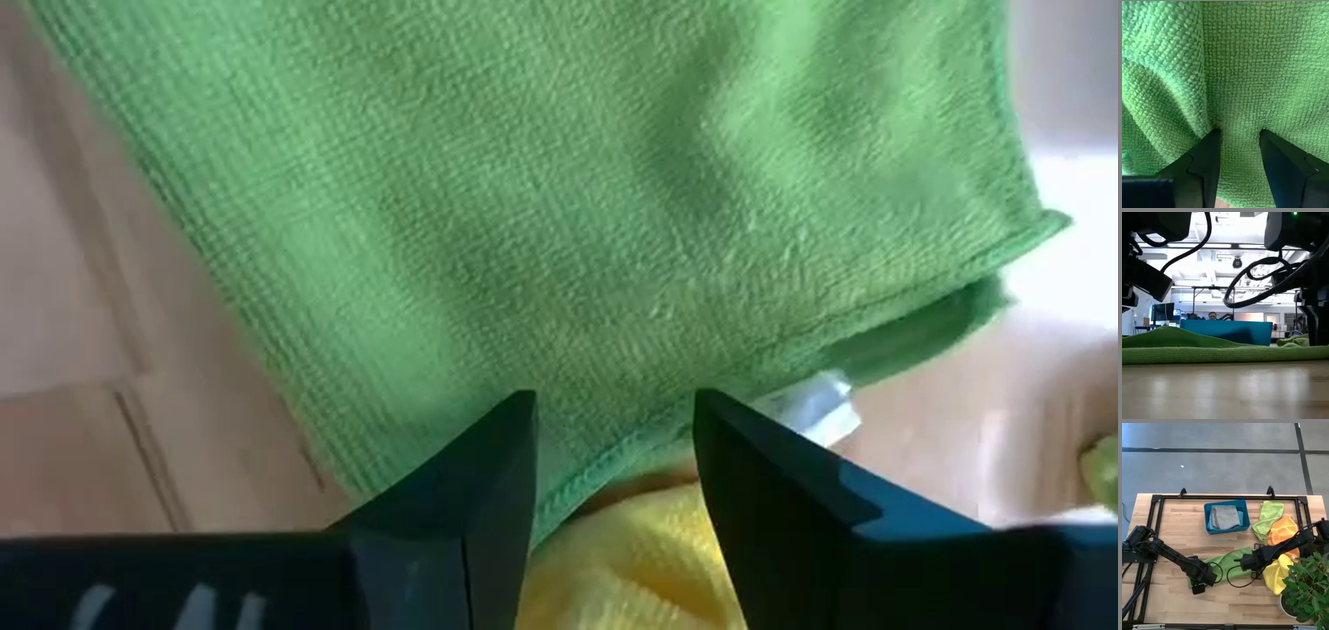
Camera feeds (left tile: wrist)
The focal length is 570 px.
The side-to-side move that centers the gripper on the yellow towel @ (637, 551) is 3 millimeters right.
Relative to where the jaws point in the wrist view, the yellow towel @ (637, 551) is 30 millimeters down.
